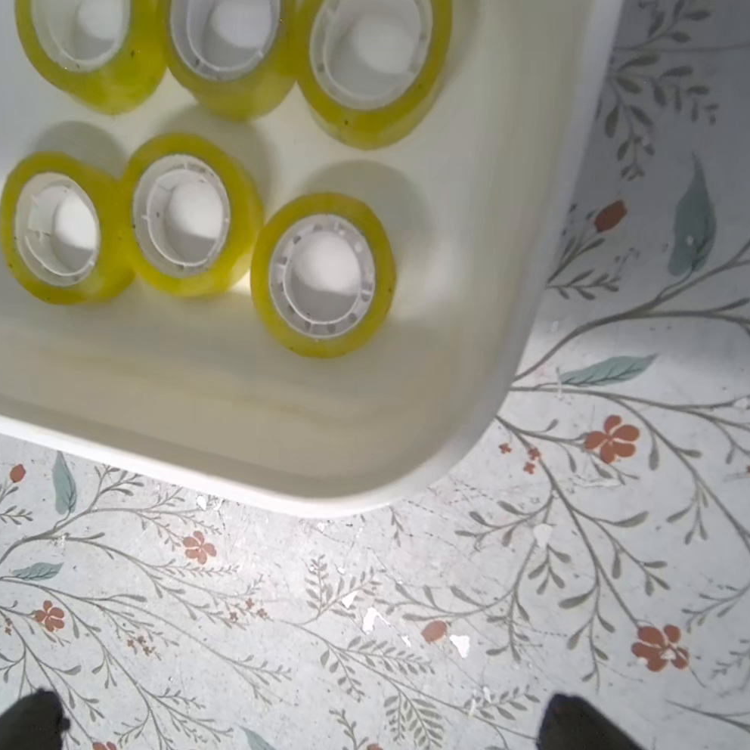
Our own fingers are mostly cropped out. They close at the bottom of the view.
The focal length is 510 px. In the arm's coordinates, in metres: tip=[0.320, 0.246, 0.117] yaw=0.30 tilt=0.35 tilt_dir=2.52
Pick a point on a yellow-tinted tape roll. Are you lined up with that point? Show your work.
Yellow-tinted tape roll: at (321, 323)
Going straight down, the gripper lands at: (372, 517)
Gap right in the picture ≈ -0.017 m
Gap up in the picture ≈ 0.069 m
Picture right, in the arm's axes = (cos(yaw), sin(yaw)) = (cos(0.30), sin(0.30)) = (0.955, 0.296)
Picture up, in the arm's axes = (-sin(yaw), cos(yaw)) = (-0.296, 0.955)
Move = gap right × picture right + gap up × picture up = -0.017 × (0.955, 0.296) + 0.069 × (-0.296, 0.955) = (-0.037, 0.061) m
New position = tip + move = (0.320, 0.246) + (-0.037, 0.061) = (0.283, 0.307) m
Length of the move = √((-0.037)² + 0.061²) = 0.071 m
Lined up (within 0.02 m)? 0.071 ≥ 0.02, so no
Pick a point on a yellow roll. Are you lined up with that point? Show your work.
Yellow roll: at (54, 187)
Going straight down, the gripper lands at: (372, 517)
Gap right in the picture ≈ -0.117 m
Gap up in the picture ≈ 0.114 m
Picture right, in the arm's axes = (cos(yaw), sin(yaw)) = (cos(0.30), sin(0.30)) = (0.955, 0.296)
Picture up, in the arm's axes = (-sin(yaw), cos(yaw)) = (-0.296, 0.955)
Move = gap right × picture right + gap up × picture up = -0.117 × (0.955, 0.296) + 0.114 × (-0.296, 0.955) = (-0.145, 0.074) m
New position = tip + move = (0.320, 0.246) + (-0.145, 0.074) = (0.175, 0.320) m
Length of the move = √((-0.145)² + 0.074²) = 0.163 m
Lined up (within 0.02 m)? 0.163 ≥ 0.02, so no
